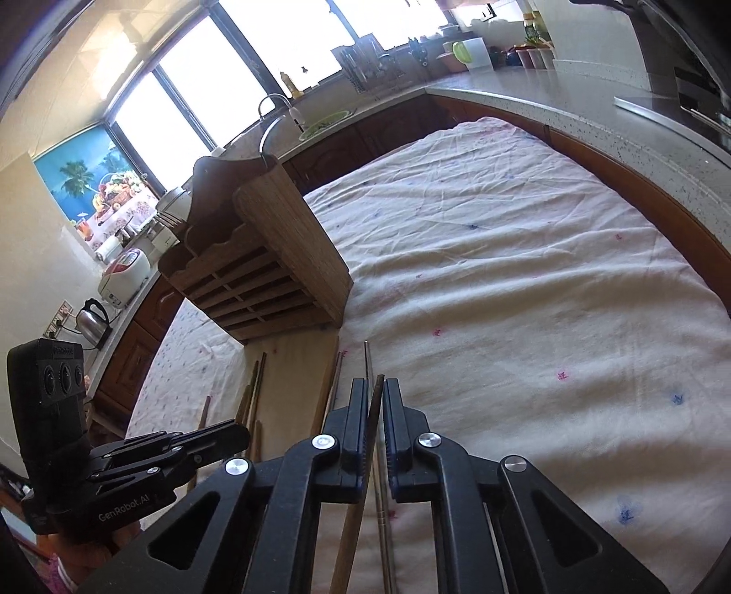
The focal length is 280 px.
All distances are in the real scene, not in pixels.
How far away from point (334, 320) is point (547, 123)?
1.262ft

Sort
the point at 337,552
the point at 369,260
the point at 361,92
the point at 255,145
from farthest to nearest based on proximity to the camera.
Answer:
the point at 255,145
the point at 361,92
the point at 369,260
the point at 337,552

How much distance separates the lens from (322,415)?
185 mm

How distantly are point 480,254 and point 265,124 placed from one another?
1.847 metres

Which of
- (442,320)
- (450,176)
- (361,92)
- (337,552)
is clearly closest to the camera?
(337,552)

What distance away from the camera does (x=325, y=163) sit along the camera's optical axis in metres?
1.182

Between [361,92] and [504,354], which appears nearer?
[504,354]

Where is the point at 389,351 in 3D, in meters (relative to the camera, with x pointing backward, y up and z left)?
(-0.197, -0.026, -0.013)

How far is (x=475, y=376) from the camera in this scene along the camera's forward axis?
154 millimetres

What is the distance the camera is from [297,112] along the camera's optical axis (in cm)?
129.7

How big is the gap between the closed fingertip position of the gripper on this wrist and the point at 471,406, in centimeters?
5.8

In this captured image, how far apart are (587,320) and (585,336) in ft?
0.037

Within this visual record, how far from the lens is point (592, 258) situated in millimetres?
154

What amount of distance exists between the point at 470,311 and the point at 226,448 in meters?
0.183

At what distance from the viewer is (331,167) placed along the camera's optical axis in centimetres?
119.5

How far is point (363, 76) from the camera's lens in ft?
3.614

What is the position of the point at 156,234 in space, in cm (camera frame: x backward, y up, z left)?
(-129.8, 48.6, 130.7)

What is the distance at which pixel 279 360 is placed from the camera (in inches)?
9.85

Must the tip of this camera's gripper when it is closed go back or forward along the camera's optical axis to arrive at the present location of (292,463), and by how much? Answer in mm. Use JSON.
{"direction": "back", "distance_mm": 61}

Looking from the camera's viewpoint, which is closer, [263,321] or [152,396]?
[263,321]

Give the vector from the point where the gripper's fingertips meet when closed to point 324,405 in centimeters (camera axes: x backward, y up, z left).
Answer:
(-6.0, -2.8, 3.4)

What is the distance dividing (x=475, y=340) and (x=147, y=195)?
104.87 inches

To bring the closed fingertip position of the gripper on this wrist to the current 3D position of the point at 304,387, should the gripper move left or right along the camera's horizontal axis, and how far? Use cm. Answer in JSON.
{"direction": "left", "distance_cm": 5.4}

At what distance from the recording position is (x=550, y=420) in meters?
0.114

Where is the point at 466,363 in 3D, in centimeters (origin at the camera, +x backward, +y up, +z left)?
(-16.3, -3.0, -5.8)

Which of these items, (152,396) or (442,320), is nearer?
(442,320)

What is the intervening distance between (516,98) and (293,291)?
45.9cm
